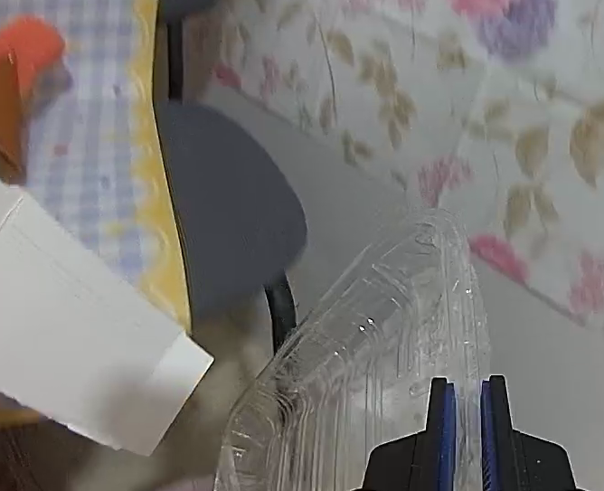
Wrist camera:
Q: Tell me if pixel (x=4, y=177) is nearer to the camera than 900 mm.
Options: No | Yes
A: Yes
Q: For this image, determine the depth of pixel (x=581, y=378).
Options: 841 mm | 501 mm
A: 501 mm
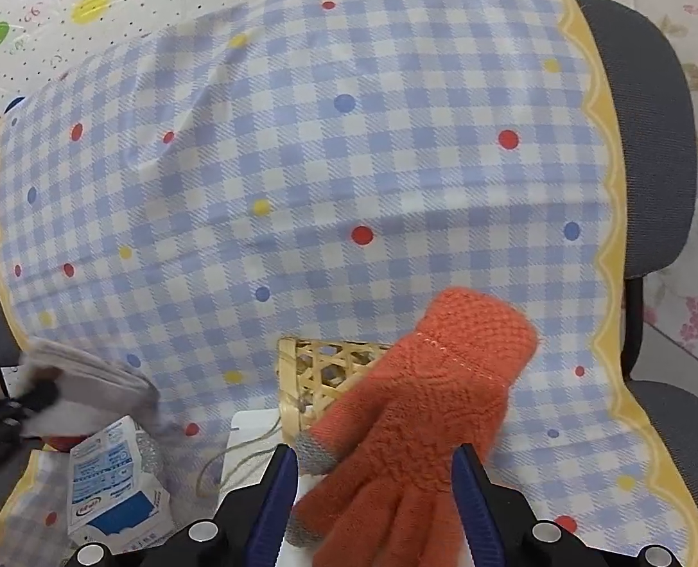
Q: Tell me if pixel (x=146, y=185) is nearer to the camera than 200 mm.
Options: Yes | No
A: No
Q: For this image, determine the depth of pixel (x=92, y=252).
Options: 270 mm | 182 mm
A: 270 mm
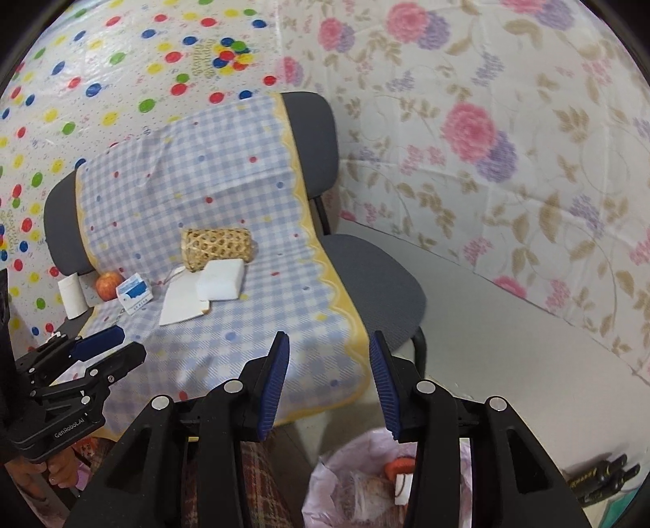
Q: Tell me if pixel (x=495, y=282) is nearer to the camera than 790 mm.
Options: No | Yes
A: Yes
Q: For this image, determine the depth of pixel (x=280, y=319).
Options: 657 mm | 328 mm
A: 328 mm
